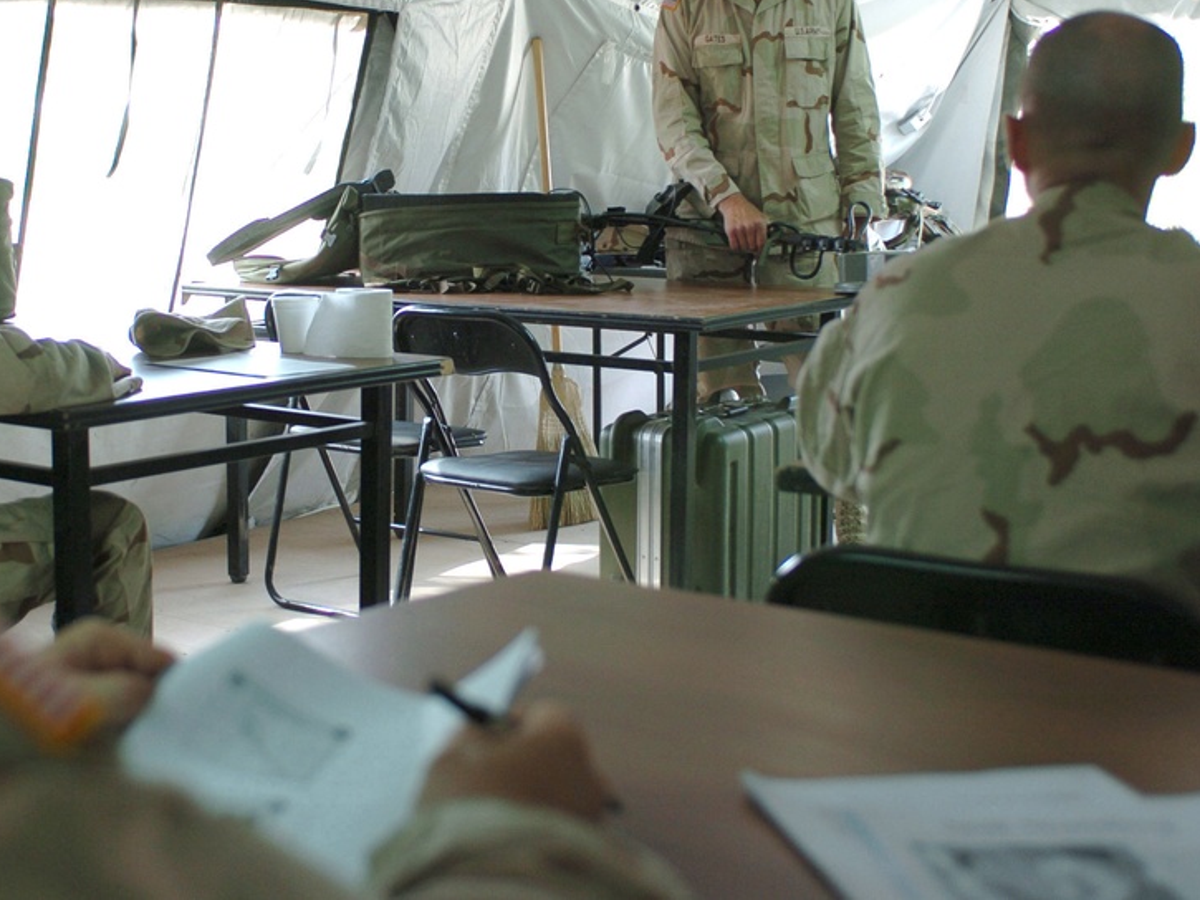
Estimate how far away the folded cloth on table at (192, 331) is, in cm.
325.6
